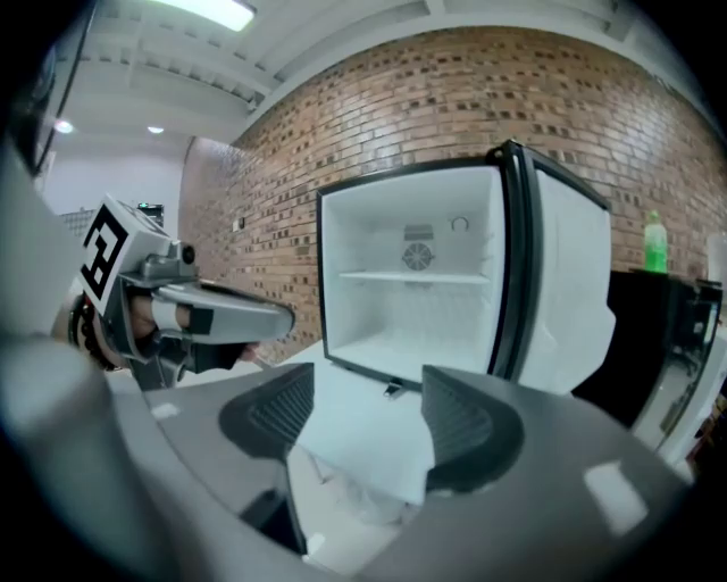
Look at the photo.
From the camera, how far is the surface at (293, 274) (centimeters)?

~106.2 cm

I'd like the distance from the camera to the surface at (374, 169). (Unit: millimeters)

~704 mm

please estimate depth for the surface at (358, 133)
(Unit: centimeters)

~70.5 cm

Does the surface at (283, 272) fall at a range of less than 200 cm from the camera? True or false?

true

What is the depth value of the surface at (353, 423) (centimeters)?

~28.6 cm

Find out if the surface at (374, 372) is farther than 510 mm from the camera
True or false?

false

